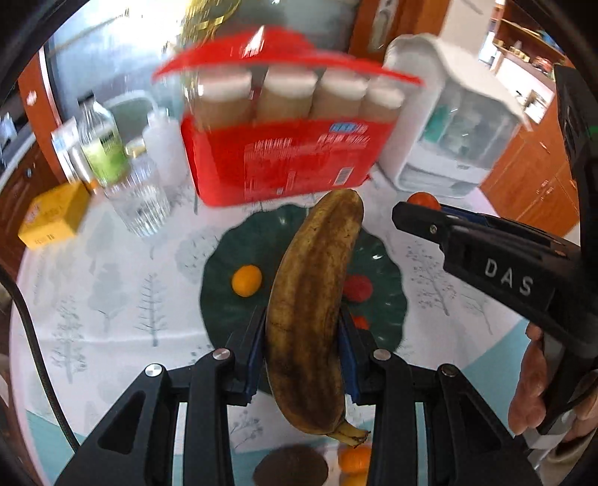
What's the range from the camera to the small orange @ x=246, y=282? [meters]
0.239 meters
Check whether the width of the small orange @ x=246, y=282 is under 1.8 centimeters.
no
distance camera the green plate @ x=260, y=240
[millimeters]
287 millimeters
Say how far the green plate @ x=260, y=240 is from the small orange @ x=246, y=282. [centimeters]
6.8 centimeters
